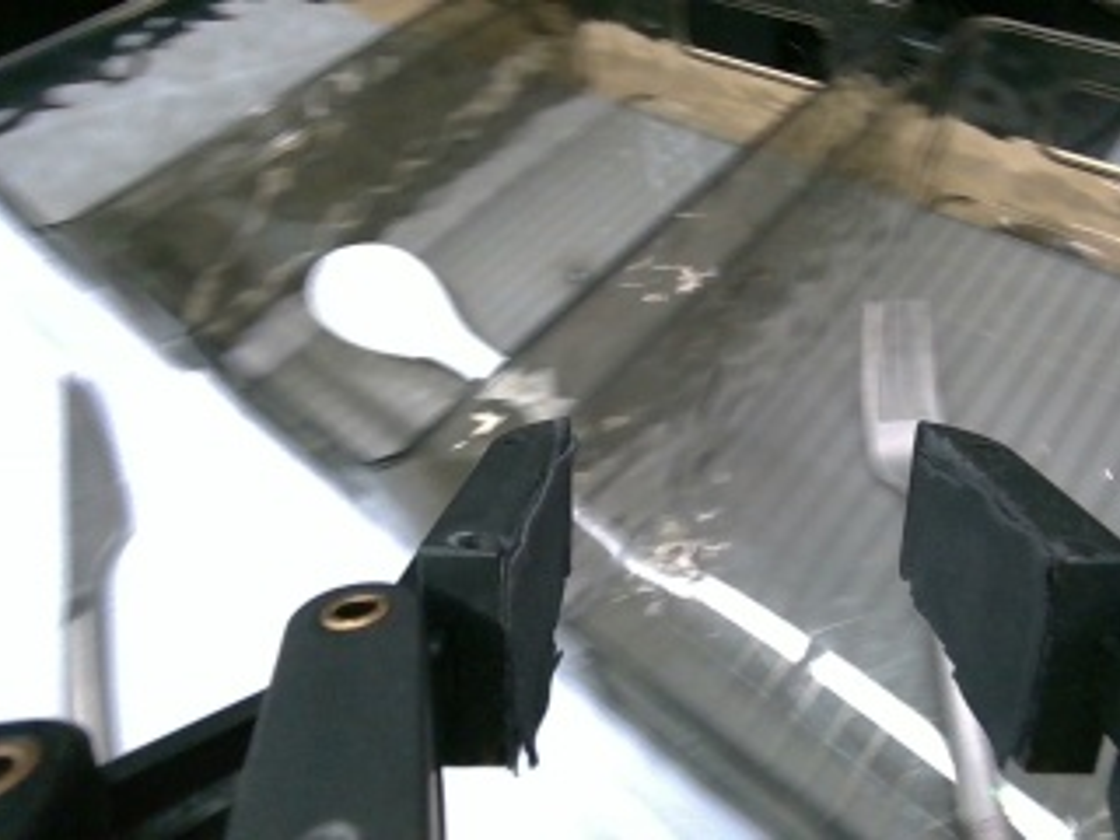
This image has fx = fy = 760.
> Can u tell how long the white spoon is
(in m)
At full length, the white spoon measures close to 0.068 m.
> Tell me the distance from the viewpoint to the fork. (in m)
Measured from the camera, the fork is 0.264 m away.
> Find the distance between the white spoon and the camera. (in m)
By my estimate, the white spoon is 0.301 m from the camera.
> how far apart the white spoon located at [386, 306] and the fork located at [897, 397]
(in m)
Measured in 3D, the distance from the white spoon to the fork is 0.198 m.
